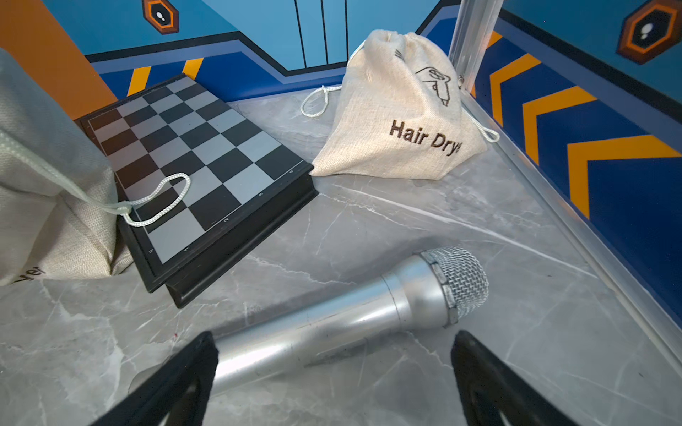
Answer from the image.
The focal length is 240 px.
[request] how far is the hand from the silver microphone at column 332, row 324 at the finger tips
[reply] ~5.8 centimeters
[request] How far should you strafe to line up with the folded chessboard at column 199, row 147?
[reply] left 15.1 centimeters
[request] How far is the folded chessboard at column 199, row 147 in front of your fingers, counting only the direction they point?
[reply] ~20.1 centimeters
